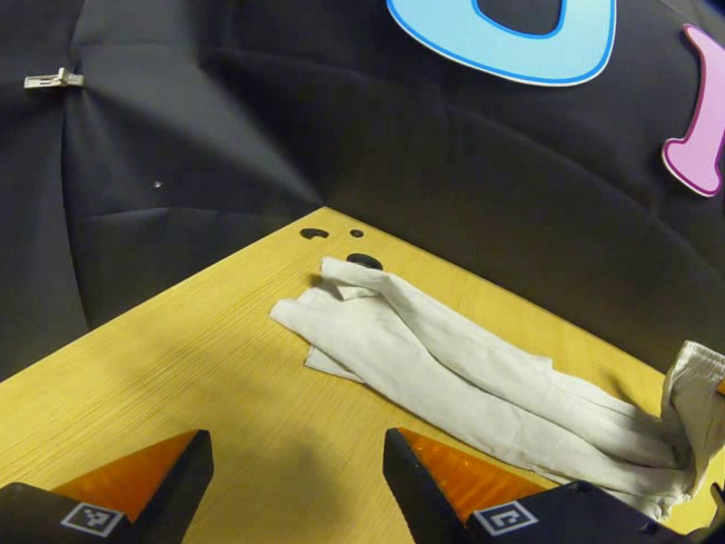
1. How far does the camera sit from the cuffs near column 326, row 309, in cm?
38.0 centimeters
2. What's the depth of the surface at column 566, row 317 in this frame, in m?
0.552 meters
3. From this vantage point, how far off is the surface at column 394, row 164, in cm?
51.2 centimeters
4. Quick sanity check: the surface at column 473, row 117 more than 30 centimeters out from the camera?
yes
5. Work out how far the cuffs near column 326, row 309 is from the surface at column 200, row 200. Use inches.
15.0 inches
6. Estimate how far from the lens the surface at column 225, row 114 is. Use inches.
20.1 inches
